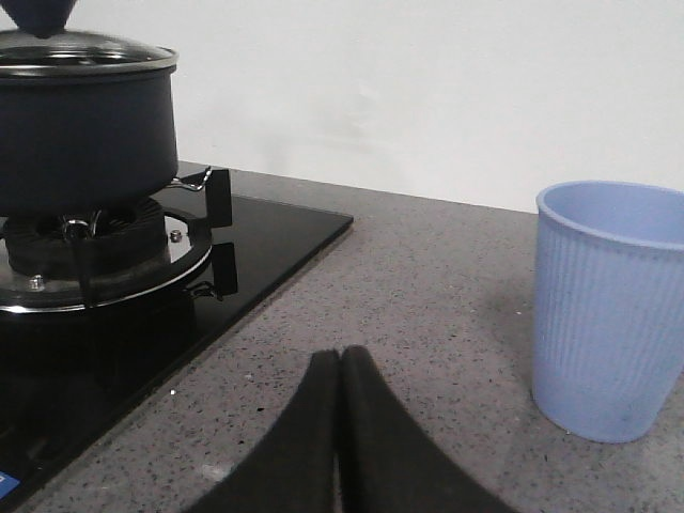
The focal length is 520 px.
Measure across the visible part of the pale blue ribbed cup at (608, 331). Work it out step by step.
True size ~ 12.4 cm
Endpoints: (606, 441), (612, 182)
Size in the image = sqrt((612 - 606)**2 + (441 - 182)**2) = 259 px
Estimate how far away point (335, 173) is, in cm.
60.3
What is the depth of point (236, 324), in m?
0.34
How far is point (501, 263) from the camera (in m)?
0.43
